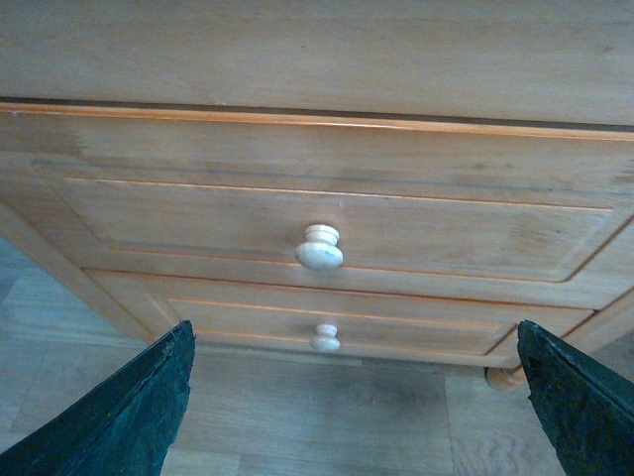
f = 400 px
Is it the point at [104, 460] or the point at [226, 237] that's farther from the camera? the point at [226, 237]
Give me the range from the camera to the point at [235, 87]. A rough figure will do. about 6 in
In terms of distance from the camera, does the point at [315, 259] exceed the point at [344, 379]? no
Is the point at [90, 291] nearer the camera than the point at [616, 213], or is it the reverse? the point at [616, 213]
